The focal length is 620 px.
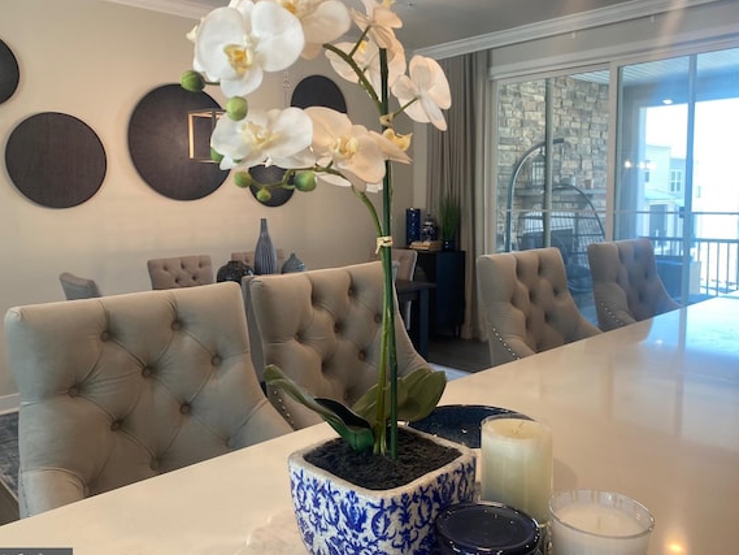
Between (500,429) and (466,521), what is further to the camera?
(500,429)

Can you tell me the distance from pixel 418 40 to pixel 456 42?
0.33 meters

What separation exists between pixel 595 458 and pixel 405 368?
3.07 ft

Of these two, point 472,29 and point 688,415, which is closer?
point 688,415

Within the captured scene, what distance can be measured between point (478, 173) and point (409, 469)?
5022 mm

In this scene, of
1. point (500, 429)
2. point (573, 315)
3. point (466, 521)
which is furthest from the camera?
point (573, 315)

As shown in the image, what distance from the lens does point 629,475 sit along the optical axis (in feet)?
3.07

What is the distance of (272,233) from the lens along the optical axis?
5.08 m

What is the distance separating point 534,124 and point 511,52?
635 mm

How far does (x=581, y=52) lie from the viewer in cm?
472

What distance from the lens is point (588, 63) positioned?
15.5 ft

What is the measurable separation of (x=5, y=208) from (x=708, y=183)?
4.60 metres

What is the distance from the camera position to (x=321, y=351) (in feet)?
5.45

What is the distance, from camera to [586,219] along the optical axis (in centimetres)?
503

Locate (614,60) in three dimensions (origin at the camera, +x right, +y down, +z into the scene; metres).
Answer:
(1.84, -1.63, 4.54)

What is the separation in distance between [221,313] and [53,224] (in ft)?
10.0

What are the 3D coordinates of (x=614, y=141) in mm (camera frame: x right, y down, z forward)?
(1882, -1045, 4653)

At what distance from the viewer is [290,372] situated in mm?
1590

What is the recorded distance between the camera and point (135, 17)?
423cm

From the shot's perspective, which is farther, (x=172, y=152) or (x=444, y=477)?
(x=172, y=152)

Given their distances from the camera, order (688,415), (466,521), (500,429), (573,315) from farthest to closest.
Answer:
(573,315)
(688,415)
(500,429)
(466,521)

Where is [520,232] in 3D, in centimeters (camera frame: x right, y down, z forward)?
(135, -41, 547)

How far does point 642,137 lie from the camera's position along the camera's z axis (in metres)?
4.55
